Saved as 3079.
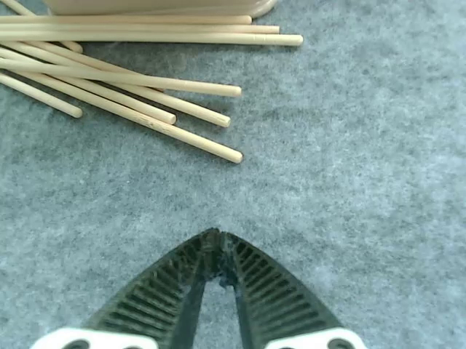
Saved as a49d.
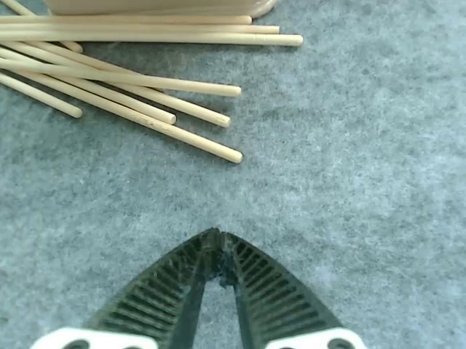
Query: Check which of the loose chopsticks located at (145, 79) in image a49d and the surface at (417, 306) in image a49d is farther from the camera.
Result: loose chopsticks located at (145, 79) in image a49d
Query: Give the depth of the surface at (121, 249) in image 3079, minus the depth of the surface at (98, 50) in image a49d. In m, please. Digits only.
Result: -0.04
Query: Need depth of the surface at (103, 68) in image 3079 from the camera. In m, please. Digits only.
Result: 0.19
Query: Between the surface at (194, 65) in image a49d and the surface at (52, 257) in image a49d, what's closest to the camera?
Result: surface at (52, 257) in image a49d
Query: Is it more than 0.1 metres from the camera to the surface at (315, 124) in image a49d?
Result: Yes.
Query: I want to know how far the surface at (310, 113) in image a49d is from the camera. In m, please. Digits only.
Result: 0.17
